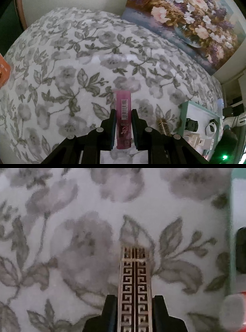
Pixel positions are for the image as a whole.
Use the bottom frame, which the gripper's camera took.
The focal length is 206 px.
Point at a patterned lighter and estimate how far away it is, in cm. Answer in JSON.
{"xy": [135, 299], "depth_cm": 10.9}
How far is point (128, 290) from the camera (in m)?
0.115
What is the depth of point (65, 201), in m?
0.203
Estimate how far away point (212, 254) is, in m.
0.154
